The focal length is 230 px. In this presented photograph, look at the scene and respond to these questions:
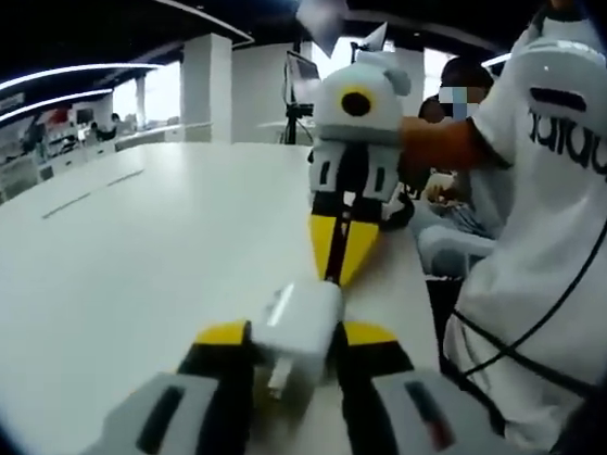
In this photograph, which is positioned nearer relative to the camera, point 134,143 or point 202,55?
point 134,143

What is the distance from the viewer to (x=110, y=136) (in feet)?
7.088

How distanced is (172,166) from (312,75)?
80.2cm

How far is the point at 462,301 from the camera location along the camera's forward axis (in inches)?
11.28

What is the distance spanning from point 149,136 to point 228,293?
10.528ft

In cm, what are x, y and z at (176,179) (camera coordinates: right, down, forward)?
(-25.0, -9.3, 39.5)

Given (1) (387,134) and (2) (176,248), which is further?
(2) (176,248)

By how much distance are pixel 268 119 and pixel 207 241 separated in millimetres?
5116

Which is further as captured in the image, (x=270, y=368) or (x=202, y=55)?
(x=202, y=55)

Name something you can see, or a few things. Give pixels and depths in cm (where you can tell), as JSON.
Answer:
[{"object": "white charger adapter", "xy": [300, 326], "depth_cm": 9.4}, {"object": "white T-shirt", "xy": [558, 206]}, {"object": "white table", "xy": [135, 272], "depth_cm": 15.9}]

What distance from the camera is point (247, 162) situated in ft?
1.737

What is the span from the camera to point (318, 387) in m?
0.097

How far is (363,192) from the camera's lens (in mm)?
185

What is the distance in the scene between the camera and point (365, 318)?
5.58 inches

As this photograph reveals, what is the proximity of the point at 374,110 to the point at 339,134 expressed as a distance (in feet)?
0.130

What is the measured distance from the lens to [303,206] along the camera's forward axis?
301 mm

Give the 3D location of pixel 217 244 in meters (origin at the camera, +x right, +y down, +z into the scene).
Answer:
(-0.083, 0.017, 0.210)

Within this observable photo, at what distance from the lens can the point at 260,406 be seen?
84 mm
